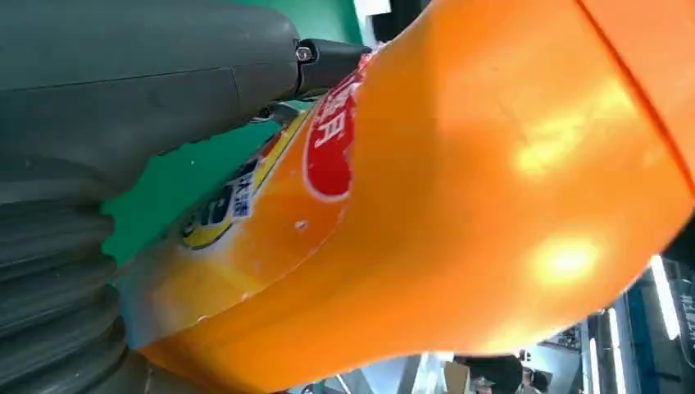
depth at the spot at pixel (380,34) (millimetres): 788
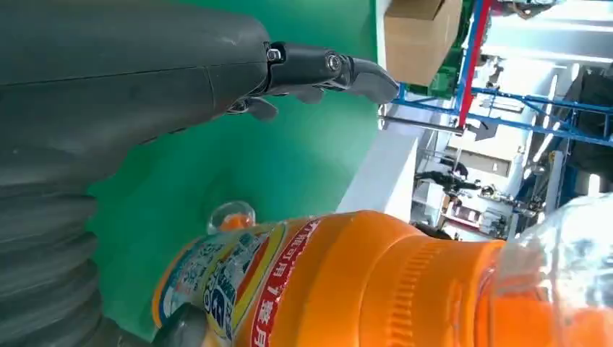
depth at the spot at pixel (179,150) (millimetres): 341
